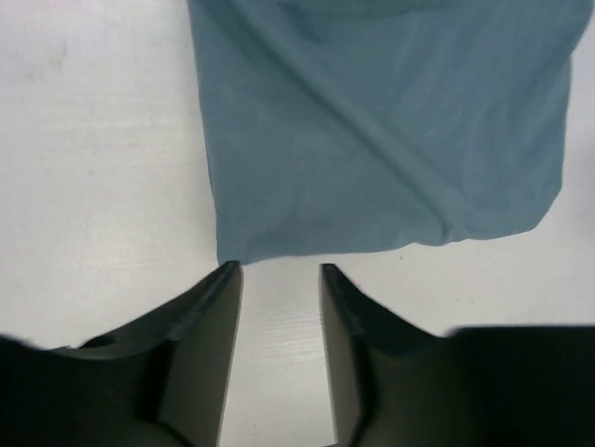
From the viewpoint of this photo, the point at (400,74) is 25.5cm away.
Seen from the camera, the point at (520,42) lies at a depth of 26.5cm.
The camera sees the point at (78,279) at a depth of 25.1cm.
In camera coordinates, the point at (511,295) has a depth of 35.3cm.
